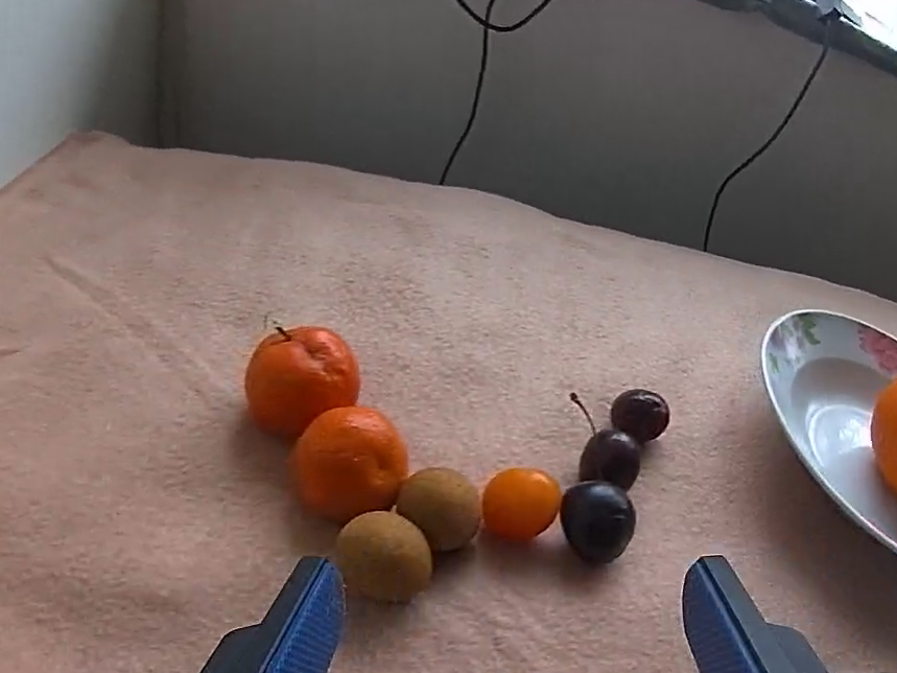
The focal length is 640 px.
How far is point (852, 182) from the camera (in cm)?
52.5
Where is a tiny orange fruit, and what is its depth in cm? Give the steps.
Position in the image: (523, 500)
Edge pixels: (521, 467), (521, 540)
Apparent size = 540 − 467 = 73 px
Real size ≈ 2.4 cm
Depth = focal length × real size / apparent size = 640 × 2.4 / 73 = 21.0 cm
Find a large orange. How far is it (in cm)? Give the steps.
Position in the image: (349, 462)
Edge pixels: (294, 480), (404, 443)
Apparent size = √((404 − 294)² + (480 − 443)²) = 116 px
Real size ≈ 3.6 cm
Depth = focal length × real size / apparent size = 640 × 3.6 / 116 = 19.9 cm
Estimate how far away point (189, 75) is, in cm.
43.8
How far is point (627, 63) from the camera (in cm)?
45.1
